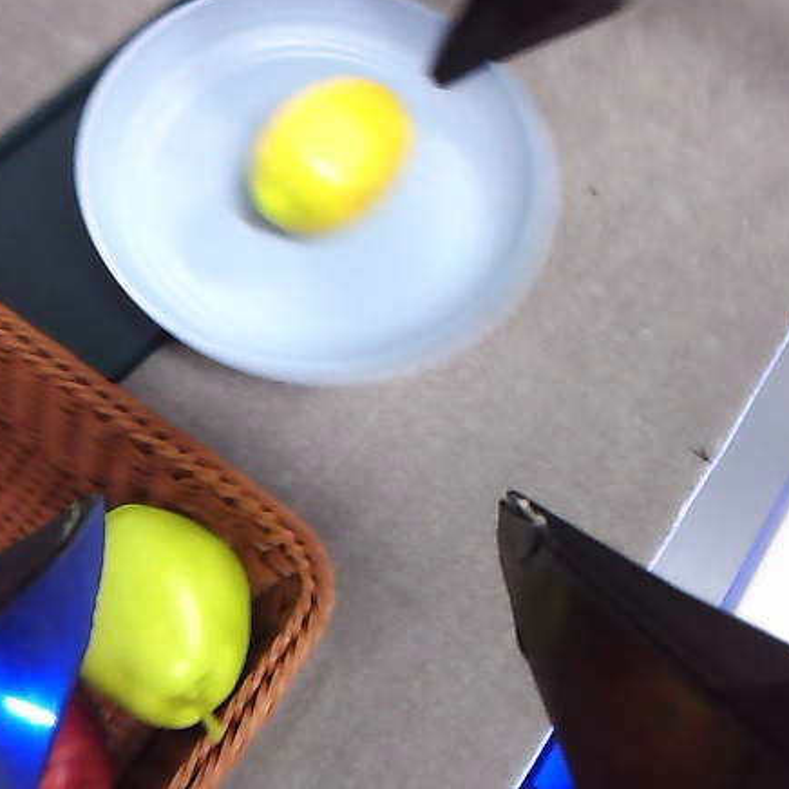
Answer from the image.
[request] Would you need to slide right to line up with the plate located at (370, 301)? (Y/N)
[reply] Y.
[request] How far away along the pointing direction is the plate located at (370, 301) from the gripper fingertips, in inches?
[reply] 11.8 inches.
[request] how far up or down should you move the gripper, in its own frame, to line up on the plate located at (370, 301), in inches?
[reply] 2.1 inches down.
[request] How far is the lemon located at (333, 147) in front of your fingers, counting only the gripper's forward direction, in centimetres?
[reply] 27.8 centimetres.
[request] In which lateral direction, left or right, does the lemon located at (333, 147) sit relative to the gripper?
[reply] Right.
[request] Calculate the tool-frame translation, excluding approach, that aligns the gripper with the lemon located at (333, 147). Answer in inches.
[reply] 0.5 inches to the right; 1.1 inches up.
